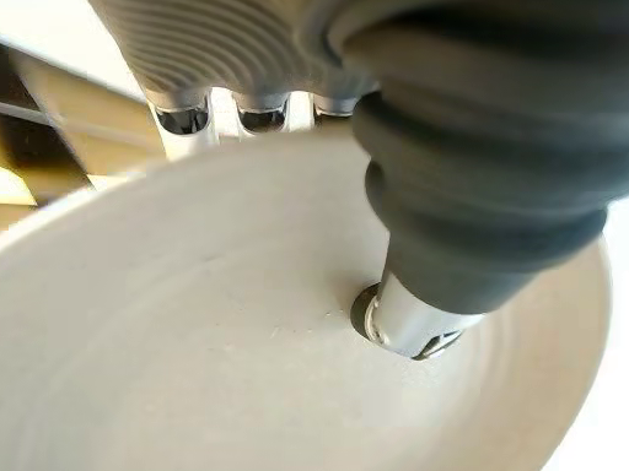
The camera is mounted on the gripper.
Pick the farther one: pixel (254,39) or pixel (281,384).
pixel (281,384)
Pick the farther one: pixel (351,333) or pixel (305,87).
pixel (351,333)
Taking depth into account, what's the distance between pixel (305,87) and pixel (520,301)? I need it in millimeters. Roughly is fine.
approx. 138 millimetres
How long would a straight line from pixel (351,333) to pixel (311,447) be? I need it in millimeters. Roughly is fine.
approx. 60 millimetres
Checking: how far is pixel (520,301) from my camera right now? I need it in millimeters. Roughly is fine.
approx. 172 millimetres
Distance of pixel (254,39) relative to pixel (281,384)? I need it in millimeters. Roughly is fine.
approx. 123 millimetres
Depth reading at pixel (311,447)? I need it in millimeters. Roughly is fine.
approx. 165 millimetres
